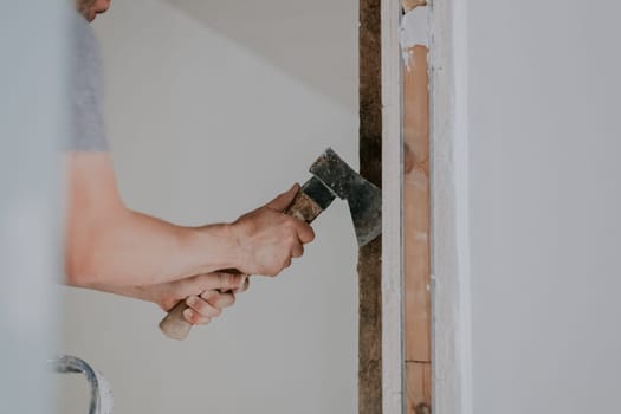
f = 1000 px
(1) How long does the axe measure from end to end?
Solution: 0.4 m.
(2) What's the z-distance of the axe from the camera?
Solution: 1.5 m.
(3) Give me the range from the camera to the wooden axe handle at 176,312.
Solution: 1.4 m.
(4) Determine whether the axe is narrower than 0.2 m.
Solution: Yes.
